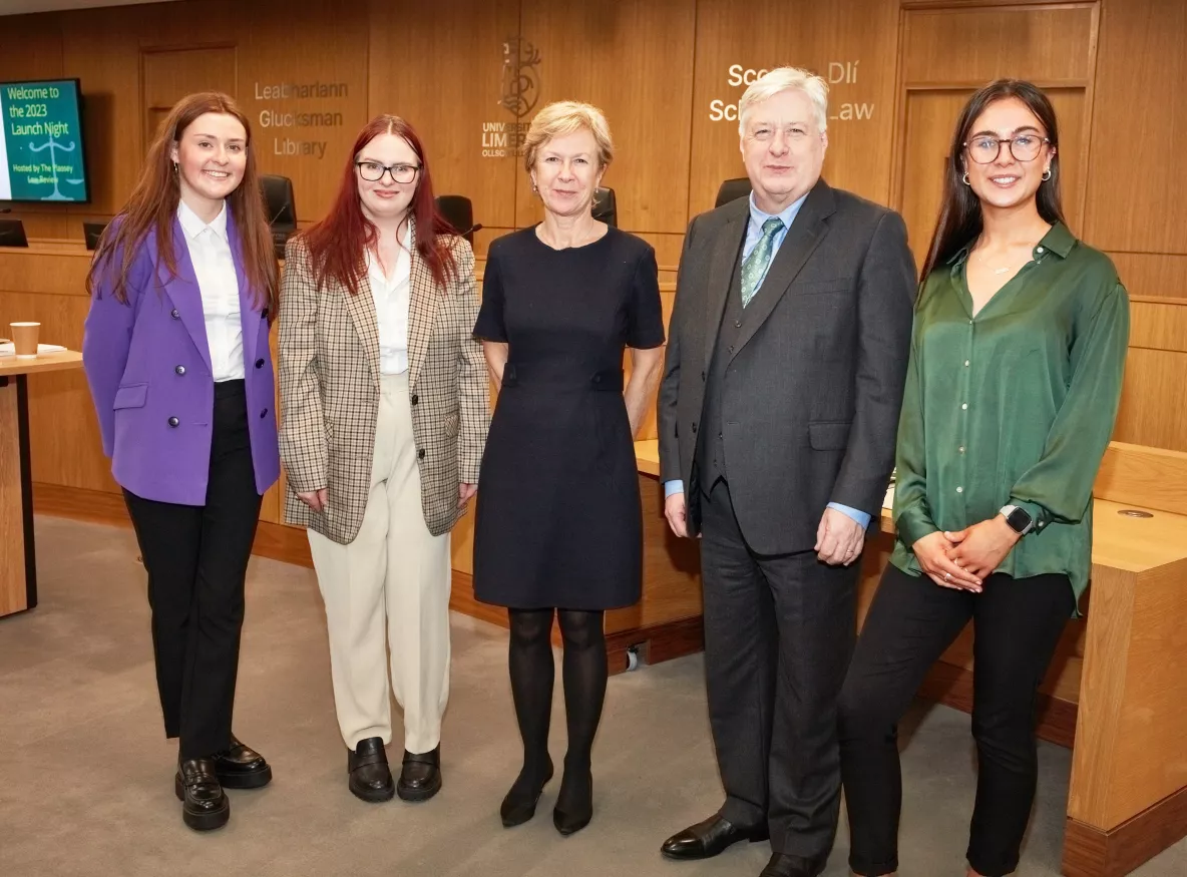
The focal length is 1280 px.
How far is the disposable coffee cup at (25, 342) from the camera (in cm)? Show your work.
Edge pixels: (25, 321), (25, 358)
True size ≈ 12.9 cm
Size in the image = 358 - 321 = 37 px
Depth = focal length * true size / size in the image = 1280 * 12.9 / 37 = 446.3 cm
